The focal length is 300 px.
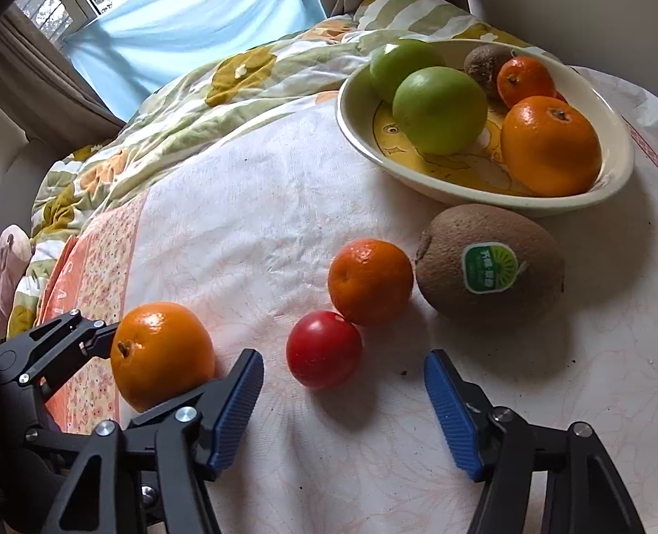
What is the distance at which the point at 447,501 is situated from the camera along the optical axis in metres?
0.086

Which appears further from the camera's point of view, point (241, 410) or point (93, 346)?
point (93, 346)

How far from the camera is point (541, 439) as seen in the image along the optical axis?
0.058 m

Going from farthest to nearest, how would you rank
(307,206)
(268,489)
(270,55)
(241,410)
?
(270,55) → (307,206) → (268,489) → (241,410)

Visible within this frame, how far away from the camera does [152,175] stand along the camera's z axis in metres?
0.668

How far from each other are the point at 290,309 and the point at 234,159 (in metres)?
0.155

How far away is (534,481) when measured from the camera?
0.077 meters

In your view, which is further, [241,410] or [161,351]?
[161,351]

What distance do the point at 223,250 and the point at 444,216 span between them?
5.48 inches

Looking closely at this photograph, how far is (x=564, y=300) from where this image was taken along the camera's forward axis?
108mm

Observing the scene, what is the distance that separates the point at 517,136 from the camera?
0.368 ft

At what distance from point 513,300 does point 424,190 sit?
2.60 inches

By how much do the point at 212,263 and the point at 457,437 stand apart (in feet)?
0.559

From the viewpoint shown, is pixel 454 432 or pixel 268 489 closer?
pixel 454 432

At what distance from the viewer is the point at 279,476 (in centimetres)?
11.2

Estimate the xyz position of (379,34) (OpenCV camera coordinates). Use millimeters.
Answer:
(118, -594, 577)

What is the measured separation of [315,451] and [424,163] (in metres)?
0.164

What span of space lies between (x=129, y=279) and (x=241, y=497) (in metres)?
0.194

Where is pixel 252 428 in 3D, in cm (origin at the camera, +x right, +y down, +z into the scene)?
(-3.8, 7.9, 12.7)

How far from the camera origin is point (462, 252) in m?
0.098

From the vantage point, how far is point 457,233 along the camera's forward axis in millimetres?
101

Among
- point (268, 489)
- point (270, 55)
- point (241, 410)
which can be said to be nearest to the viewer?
point (241, 410)

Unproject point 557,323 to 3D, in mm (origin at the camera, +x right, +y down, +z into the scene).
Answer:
(105, 25, 105)
